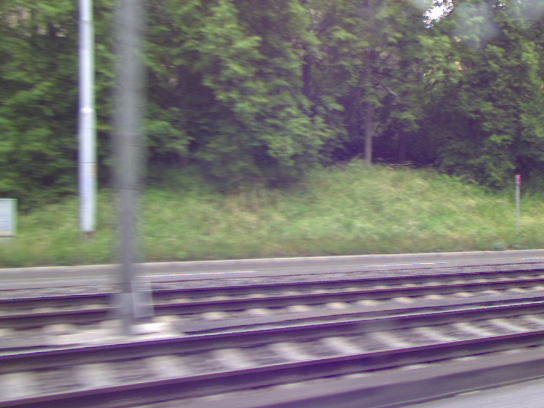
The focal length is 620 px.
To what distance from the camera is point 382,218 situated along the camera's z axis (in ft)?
76.4

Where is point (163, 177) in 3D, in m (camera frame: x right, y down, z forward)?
(-3.92, -0.94, 23.09)

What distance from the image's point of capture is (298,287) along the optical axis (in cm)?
1104

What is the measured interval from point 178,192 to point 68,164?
12.4 ft

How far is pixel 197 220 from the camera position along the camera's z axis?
20.5 metres

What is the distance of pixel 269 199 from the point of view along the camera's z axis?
23207 mm

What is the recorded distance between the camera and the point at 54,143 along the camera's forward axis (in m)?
20.6

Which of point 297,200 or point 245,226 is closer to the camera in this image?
point 245,226

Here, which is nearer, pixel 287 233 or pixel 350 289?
pixel 350 289

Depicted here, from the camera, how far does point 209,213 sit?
70.2 feet

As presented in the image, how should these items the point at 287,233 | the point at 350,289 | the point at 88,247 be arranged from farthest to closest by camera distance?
the point at 287,233 → the point at 88,247 → the point at 350,289

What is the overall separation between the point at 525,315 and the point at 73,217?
14128 millimetres

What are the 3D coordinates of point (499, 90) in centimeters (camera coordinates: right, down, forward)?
(1121, -534, 2938)

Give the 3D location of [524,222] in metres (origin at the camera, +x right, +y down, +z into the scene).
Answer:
(11.18, 0.81, 26.39)

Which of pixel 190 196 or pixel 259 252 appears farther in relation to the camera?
pixel 190 196

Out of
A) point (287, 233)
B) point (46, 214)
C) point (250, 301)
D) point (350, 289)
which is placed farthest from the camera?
point (287, 233)

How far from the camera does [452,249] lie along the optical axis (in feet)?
74.9

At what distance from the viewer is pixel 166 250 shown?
60.4 feet

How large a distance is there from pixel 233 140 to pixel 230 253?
487cm

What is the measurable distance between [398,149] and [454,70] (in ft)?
35.5

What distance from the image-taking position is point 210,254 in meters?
18.9

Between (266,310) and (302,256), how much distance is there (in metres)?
11.1

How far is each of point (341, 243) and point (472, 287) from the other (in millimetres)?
10365
